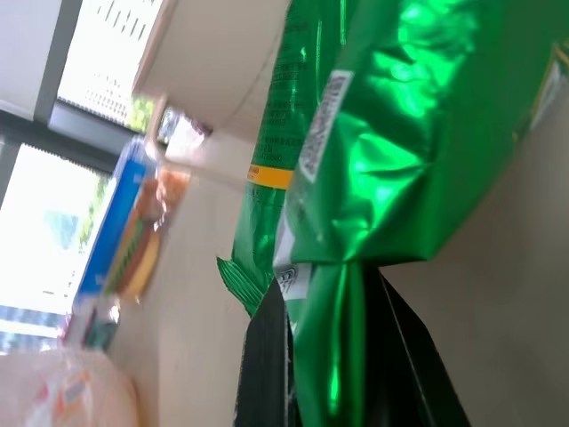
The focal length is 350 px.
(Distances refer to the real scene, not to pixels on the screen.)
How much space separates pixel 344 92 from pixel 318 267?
0.034 metres

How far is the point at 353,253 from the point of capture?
6.2 centimetres

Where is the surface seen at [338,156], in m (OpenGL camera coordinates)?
(0.011, 0.011, -0.065)

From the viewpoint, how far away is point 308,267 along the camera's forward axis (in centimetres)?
6.6

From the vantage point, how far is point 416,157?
2.46 inches

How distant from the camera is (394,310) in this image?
6.5cm

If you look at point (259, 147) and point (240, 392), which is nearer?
point (240, 392)

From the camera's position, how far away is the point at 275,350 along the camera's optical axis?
6.2 cm

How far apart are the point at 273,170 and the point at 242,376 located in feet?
0.220

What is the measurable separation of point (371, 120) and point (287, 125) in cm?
4.8

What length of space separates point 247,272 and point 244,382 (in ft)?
0.189

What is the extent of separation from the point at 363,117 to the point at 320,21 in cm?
5.6

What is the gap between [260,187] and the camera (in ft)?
0.384

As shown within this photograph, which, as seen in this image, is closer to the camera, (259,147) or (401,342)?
(401,342)

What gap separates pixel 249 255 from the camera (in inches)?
4.60

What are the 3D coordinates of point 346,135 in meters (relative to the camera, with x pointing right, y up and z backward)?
(0.012, 0.014, -0.065)

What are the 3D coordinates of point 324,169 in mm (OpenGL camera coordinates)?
(8, 8, -66)

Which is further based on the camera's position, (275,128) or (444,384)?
(275,128)

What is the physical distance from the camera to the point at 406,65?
66 millimetres

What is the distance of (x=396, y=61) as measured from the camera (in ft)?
0.216

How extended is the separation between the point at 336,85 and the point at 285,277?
0.128 ft
